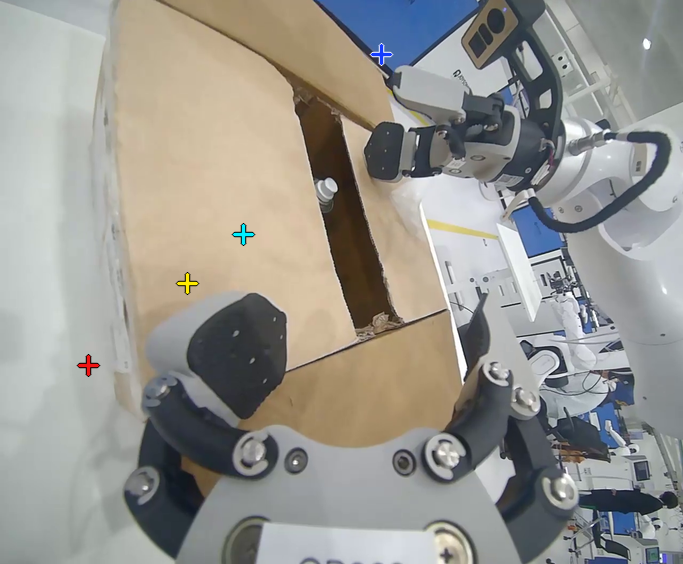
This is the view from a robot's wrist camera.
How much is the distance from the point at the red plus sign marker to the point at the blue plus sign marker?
323.1 cm

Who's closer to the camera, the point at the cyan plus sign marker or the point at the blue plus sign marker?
the point at the cyan plus sign marker

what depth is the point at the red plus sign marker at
18.6 cm

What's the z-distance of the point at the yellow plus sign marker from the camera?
10.7 cm

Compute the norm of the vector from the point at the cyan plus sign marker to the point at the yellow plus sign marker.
3.7 cm

